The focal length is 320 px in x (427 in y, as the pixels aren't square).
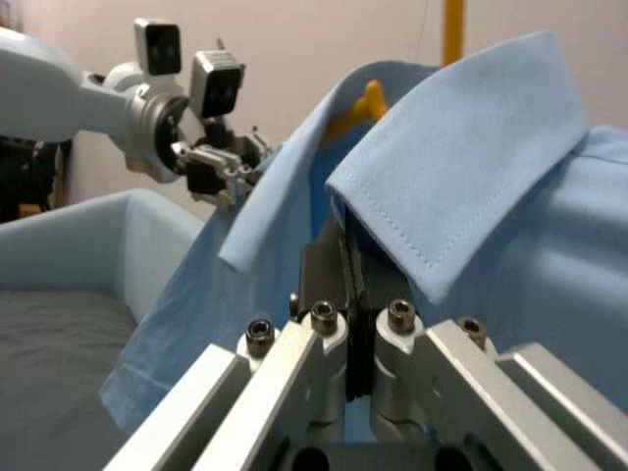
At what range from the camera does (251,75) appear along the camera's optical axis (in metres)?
1.013

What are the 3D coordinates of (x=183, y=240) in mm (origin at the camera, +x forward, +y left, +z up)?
(1132, 452, -10)

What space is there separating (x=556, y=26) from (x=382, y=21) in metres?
0.340

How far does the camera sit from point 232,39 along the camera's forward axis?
42.94 inches

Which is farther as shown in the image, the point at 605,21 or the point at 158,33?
the point at 605,21

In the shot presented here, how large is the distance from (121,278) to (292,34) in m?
1.151

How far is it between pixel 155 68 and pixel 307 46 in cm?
61.8

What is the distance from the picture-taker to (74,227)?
1.336 meters

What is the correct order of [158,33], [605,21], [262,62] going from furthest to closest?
[262,62] > [605,21] > [158,33]

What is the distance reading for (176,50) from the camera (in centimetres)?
34.4

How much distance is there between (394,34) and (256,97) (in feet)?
1.507

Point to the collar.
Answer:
[460,147]

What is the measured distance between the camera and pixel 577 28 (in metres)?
0.514

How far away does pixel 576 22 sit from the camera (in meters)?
0.515

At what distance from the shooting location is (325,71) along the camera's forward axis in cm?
83.2

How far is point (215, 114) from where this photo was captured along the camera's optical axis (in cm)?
31.1

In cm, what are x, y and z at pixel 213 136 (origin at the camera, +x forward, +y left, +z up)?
(31.0, 9.5, 7.3)
